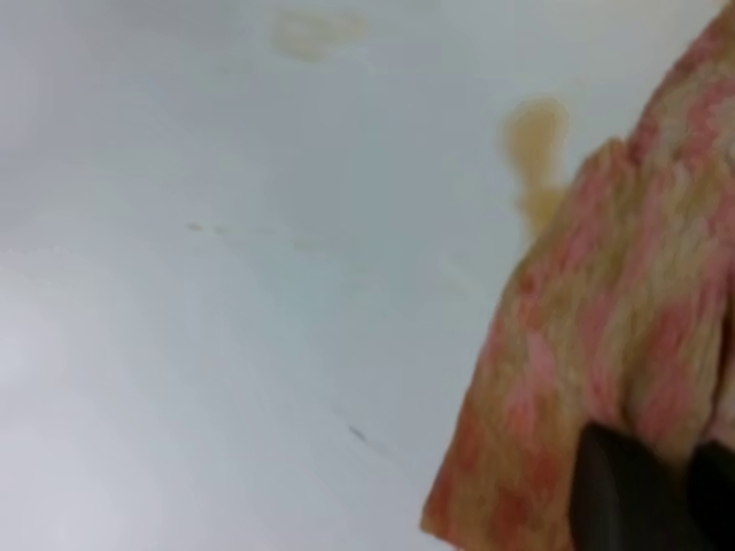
depth of the small stain lobe @ 535,129
No need to be exact. -> 20 centimetres
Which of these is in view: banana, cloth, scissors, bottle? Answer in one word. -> Cloth
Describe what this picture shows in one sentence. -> A crumpled pink, red and tan cloth lies on a pale surface with brownish stains, with dark gripper tips at the lower right.
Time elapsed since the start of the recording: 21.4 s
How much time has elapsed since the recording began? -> 21.4 seconds have elapsed.
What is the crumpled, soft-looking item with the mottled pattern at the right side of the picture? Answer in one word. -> Cloth
